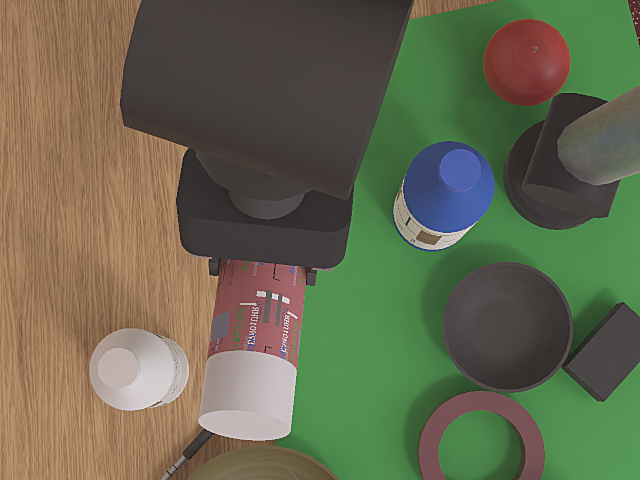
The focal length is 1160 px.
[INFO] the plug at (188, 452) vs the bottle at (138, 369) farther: The plug
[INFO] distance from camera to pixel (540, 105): 1.068 m
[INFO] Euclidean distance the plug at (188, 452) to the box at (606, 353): 0.378 m
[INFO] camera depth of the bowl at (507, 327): 1.039 m
